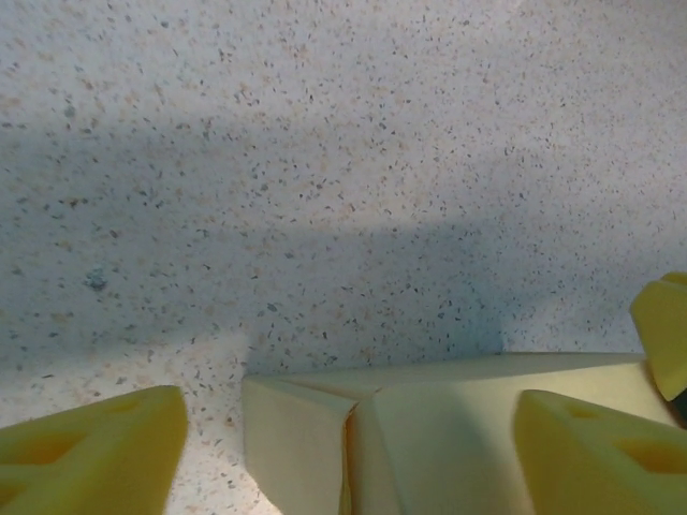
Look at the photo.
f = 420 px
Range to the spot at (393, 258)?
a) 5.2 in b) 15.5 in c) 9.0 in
c
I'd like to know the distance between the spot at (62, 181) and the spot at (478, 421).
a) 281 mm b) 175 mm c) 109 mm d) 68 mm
b
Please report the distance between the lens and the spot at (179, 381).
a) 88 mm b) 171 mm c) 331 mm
b
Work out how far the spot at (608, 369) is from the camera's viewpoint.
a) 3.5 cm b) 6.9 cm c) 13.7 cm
c
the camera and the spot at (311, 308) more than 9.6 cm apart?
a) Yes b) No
a
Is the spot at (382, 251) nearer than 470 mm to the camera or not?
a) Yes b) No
a
